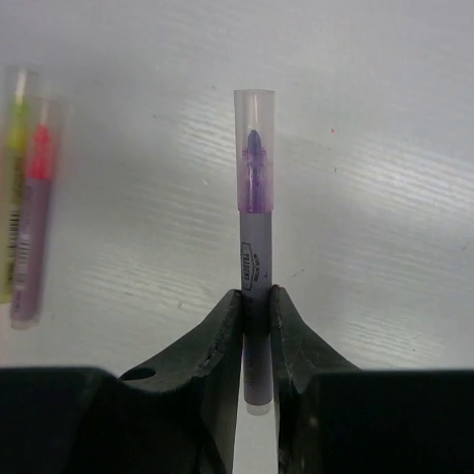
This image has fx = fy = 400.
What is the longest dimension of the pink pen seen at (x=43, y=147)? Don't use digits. twelve centimetres
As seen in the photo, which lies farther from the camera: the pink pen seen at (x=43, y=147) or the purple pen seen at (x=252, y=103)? the pink pen
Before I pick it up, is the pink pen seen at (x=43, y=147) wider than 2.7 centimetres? no
